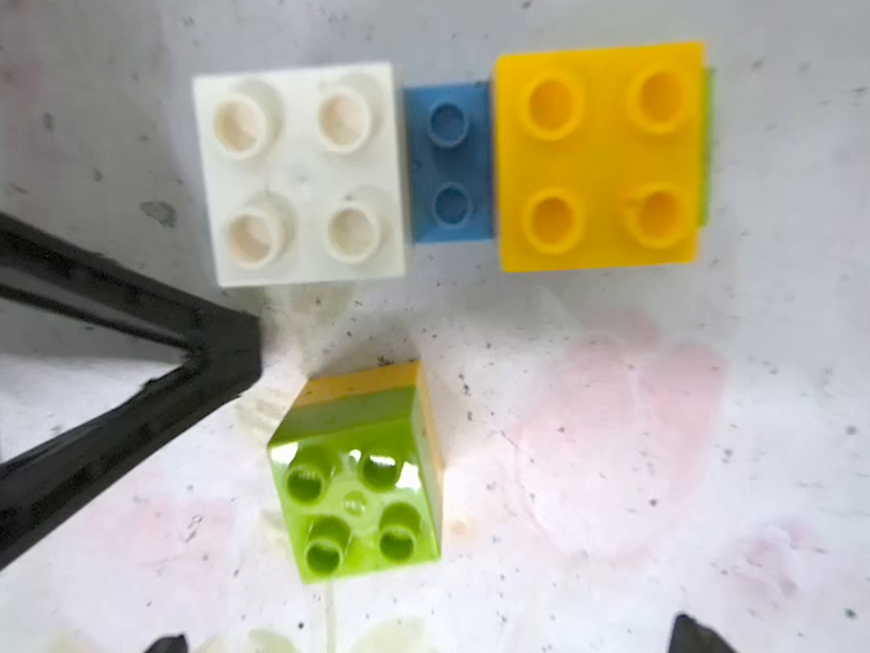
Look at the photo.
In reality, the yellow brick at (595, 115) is 3.1 centimeters wide.
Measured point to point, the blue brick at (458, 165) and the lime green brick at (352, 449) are 5.8 centimeters apart.
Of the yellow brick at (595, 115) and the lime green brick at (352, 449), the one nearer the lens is the yellow brick.
